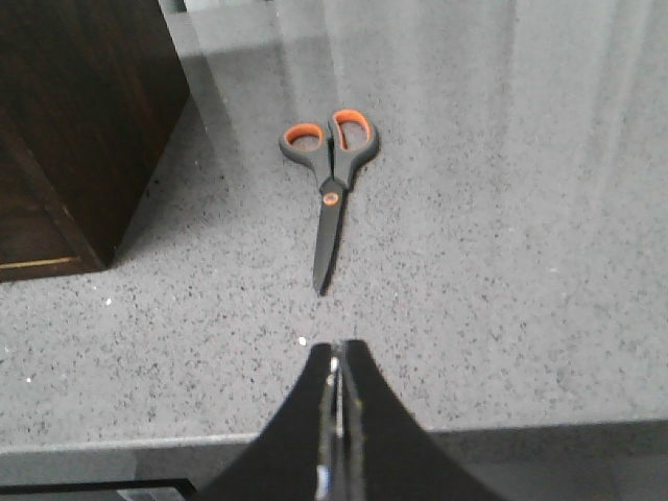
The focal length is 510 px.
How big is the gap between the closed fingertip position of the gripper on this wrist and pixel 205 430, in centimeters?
16.0

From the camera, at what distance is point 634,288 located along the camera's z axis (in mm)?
274

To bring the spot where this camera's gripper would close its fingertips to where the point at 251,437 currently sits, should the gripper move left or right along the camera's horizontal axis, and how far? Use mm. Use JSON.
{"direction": "left", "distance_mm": 42}

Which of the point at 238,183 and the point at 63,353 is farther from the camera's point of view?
the point at 238,183

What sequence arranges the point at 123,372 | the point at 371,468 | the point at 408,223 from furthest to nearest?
the point at 408,223
the point at 123,372
the point at 371,468

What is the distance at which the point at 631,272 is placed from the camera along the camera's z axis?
28.1 centimetres

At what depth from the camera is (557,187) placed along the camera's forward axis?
1.116 feet

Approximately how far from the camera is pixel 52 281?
34.3cm

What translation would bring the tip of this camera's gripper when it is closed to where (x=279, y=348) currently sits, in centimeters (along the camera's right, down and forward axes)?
(-3.3, 2.7, 16.2)

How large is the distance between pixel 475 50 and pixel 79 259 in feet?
1.308

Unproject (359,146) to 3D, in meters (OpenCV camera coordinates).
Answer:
(0.017, -0.072, 0.393)

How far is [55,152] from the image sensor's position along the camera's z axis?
0.300 meters

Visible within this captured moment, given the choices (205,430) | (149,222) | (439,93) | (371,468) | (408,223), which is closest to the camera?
(371,468)

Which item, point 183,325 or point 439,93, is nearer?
point 183,325

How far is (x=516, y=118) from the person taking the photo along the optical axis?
0.406 m

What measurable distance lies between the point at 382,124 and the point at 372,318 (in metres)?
0.204

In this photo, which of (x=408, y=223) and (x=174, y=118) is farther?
(x=174, y=118)

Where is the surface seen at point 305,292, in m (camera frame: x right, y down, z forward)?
(-0.020, 0.032, 0.306)

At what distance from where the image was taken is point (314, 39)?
0.582 m

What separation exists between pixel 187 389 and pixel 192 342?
0.030 m

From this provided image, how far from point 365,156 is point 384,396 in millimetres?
317

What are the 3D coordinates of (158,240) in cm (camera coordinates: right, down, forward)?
(-12.6, 0.1, 36.0)

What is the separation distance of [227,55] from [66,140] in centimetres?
31.4

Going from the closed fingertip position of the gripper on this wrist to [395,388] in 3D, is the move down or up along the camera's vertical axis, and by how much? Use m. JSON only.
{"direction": "down", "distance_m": 0.041}

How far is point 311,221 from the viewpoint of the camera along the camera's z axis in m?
0.352

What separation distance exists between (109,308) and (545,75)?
39.4 cm

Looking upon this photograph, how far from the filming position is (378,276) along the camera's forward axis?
0.307 meters
